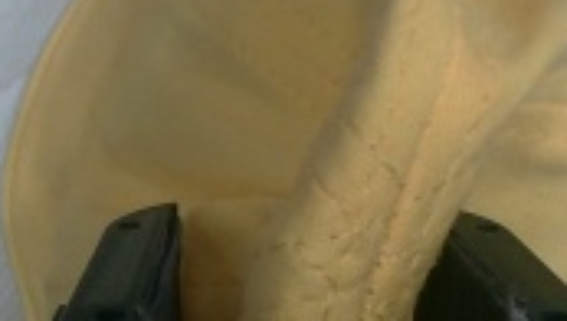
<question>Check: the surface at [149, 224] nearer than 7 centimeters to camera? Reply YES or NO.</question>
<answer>NO</answer>
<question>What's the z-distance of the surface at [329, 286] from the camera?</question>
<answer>8.1 centimeters</answer>
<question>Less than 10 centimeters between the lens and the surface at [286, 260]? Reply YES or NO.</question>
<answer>YES</answer>
